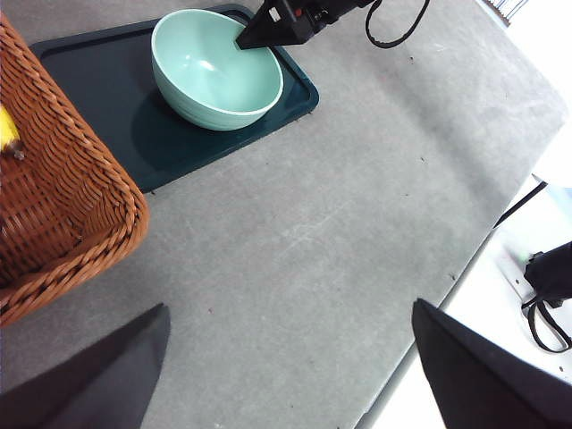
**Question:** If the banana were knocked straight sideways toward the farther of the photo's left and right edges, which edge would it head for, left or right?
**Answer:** right

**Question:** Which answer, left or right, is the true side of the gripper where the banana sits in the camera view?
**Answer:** left

